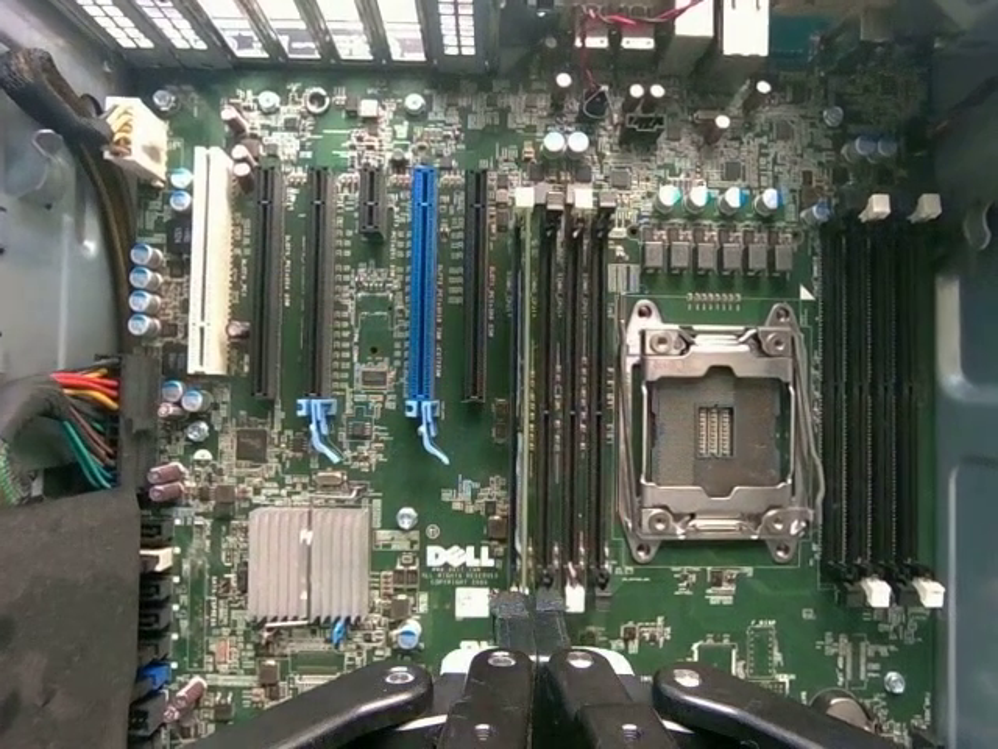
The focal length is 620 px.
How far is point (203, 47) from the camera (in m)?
0.23
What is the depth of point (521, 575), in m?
0.23
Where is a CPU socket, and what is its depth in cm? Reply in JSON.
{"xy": [719, 464], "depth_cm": 24.3}
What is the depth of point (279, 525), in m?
0.23
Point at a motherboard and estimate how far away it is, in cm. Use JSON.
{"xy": [521, 334], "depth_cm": 23.3}
